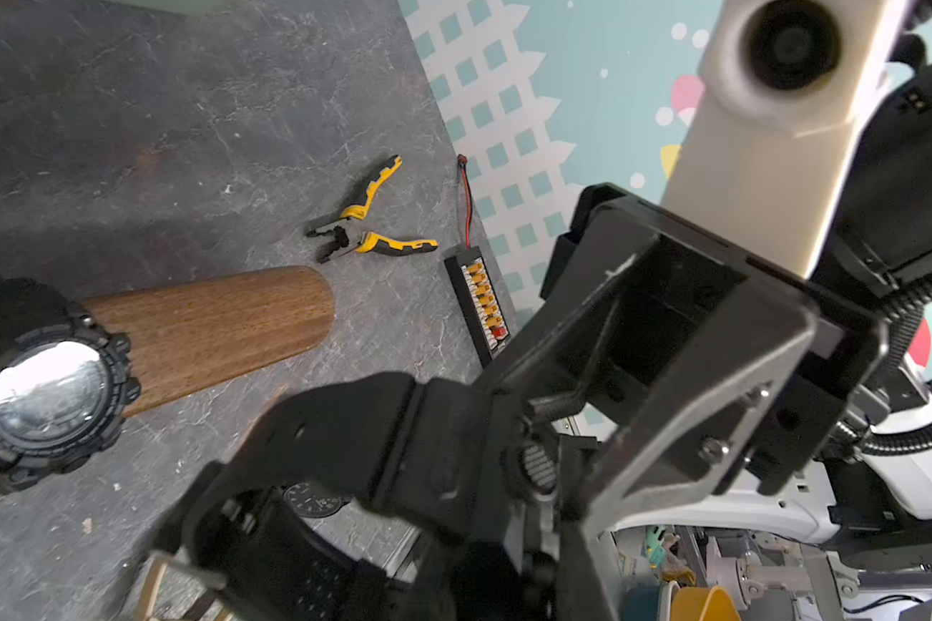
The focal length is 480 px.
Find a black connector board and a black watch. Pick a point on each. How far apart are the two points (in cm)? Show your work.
Black connector board: at (473, 283), depth ≈ 59.7 cm
Black watch: at (38, 388), depth ≈ 16.2 cm
Offset in the image plane ≈ 12.2 cm
Depth offset = 59.7 - 16.2 = 43.5 cm
Distance = √(offset in the image plane² + depth offset²) = √(12.2² + 43.5²) = 45.2 cm
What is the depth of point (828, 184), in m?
0.13
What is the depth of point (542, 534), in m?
0.08
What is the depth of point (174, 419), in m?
0.28
